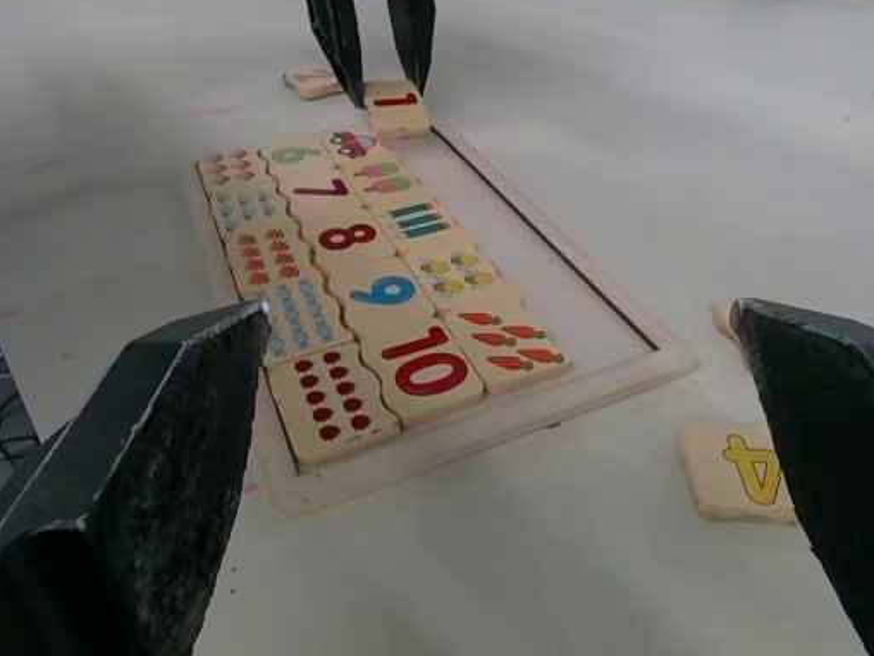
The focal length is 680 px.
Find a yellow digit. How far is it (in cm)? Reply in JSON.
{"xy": [759, 486], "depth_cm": 16.7}
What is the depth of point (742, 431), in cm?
18.1
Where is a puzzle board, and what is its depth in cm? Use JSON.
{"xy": [503, 340], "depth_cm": 20.8}
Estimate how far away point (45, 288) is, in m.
0.235
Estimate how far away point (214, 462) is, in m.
0.079
